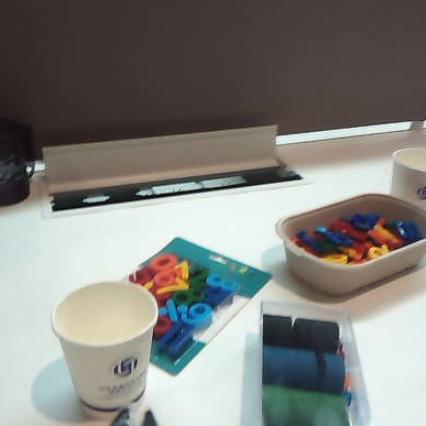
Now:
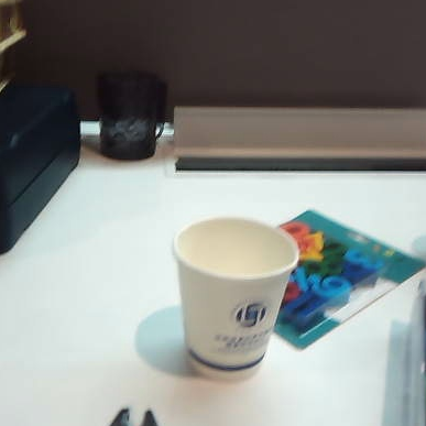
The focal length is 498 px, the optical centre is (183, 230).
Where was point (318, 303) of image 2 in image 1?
[187, 330]
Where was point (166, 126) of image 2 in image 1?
[37, 162]
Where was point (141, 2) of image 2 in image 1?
out of view
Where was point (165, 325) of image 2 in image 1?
[57, 377]
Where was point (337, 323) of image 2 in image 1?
[204, 344]
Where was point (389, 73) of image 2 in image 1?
[232, 96]
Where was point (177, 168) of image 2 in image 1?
[54, 209]
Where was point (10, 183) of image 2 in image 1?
out of view
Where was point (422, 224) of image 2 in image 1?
[267, 236]
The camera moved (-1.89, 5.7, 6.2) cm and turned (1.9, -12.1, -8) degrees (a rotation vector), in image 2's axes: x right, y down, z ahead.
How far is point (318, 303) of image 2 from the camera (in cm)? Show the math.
In image 1: (187, 330)
Lens distortion: small
Corrected for the turn = (187, 330) rotated by (-1.9, 12.1, 8) degrees = (278, 357)
Disparity in y = 357 - 303 = 54 px
Pixels from centre = 357 - 230 = 127 px
Depth = (focal length * move down - pixels from centre * move ahead) / disparity = (498 * 5.7 - 127 * 6.2) / 54 = (2838.6 - 787.4) / 54 = 2051.2 / 54 = 38.0 cm
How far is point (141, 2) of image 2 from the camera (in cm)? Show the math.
In image 1: out of view, so can't triangulate
Depth ~ 63.2 cm
